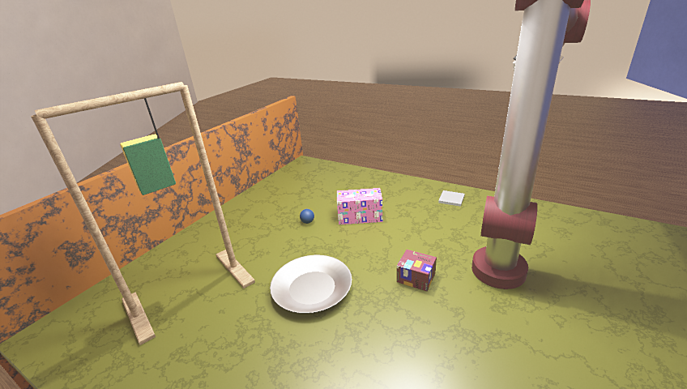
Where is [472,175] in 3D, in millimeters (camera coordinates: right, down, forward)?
(1001, -148, 2774)

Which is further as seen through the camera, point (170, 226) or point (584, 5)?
point (170, 226)

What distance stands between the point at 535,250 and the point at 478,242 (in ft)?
0.436

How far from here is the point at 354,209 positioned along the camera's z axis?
1011 millimetres

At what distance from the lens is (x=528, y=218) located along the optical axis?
2.297ft

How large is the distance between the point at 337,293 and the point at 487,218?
0.354 meters

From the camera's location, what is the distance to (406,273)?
79.1 cm

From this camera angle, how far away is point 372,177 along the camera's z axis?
1.285 meters

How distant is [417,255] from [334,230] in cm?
27.8

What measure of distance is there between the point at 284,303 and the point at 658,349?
69.3 centimetres

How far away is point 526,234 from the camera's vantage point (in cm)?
70.5

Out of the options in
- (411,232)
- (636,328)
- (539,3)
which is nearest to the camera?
(539,3)

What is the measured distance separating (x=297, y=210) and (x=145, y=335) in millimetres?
530

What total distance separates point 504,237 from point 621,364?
10.89 inches

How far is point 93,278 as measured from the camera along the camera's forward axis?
876mm

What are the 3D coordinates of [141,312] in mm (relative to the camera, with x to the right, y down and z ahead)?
(-437, 255, 775)

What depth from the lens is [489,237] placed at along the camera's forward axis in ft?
2.535

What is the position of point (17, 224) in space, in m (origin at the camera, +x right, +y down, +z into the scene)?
(-0.661, 0.062, 0.726)

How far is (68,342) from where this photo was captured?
0.732 m

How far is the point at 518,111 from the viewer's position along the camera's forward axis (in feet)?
2.095

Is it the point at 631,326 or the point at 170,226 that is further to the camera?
the point at 170,226

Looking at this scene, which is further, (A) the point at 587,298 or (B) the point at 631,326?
(A) the point at 587,298

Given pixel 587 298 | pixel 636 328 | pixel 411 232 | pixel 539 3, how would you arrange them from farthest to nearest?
pixel 411 232 > pixel 587 298 > pixel 636 328 > pixel 539 3
